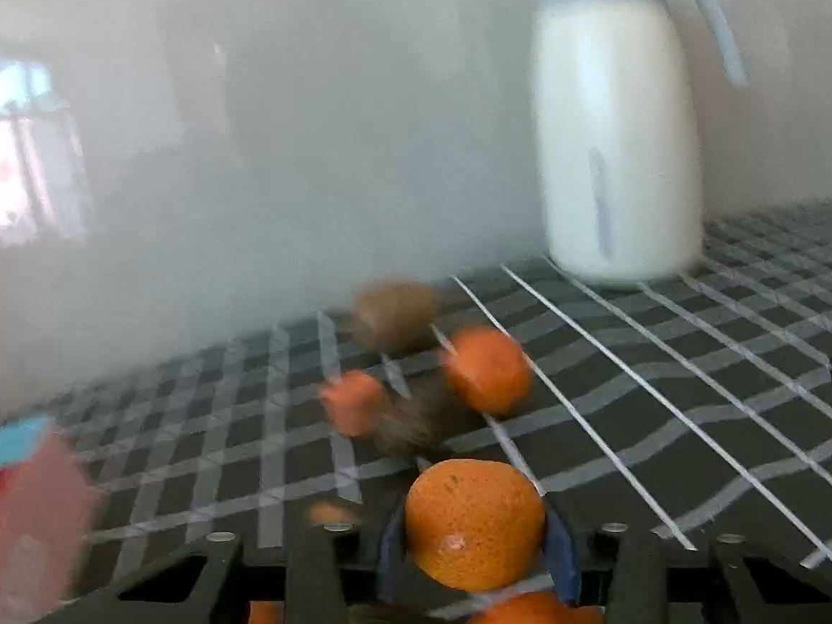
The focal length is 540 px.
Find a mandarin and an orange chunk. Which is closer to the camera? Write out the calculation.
Mandarin: at (475, 522), depth ≈ 12.1 cm
Orange chunk: at (353, 398), depth ≈ 27.0 cm
Comparison: 12.1 < 27.0
Closer: mandarin
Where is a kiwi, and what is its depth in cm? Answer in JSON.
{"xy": [395, 315], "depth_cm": 32.9}
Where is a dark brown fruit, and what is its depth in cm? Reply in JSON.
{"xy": [416, 423], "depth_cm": 23.6}
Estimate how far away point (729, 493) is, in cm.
19.5
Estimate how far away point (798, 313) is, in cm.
31.9
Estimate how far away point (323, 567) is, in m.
0.085
